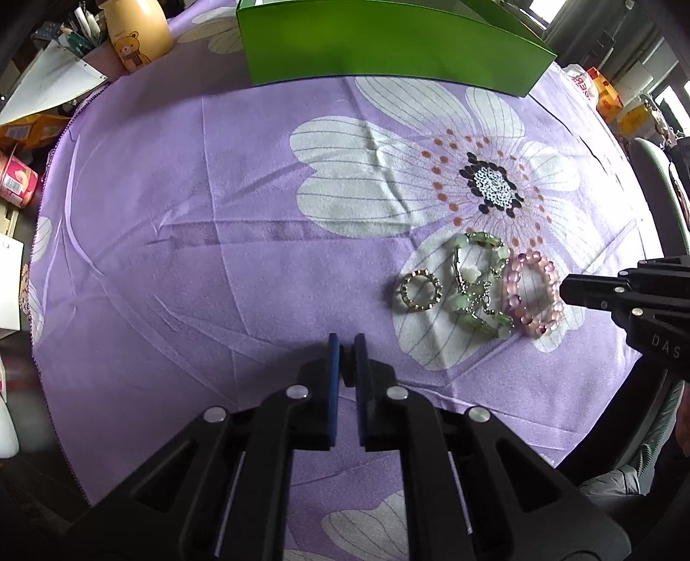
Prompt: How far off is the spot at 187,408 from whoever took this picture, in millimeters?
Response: 112 millimeters

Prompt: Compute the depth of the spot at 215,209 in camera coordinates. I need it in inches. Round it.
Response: 5 inches

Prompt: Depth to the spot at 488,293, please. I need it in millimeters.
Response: 141 millimeters

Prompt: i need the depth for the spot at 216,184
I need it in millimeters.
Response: 140 millimeters

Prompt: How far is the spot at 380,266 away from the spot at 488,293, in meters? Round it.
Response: 0.07 meters

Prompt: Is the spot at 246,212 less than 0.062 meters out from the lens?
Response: Nope

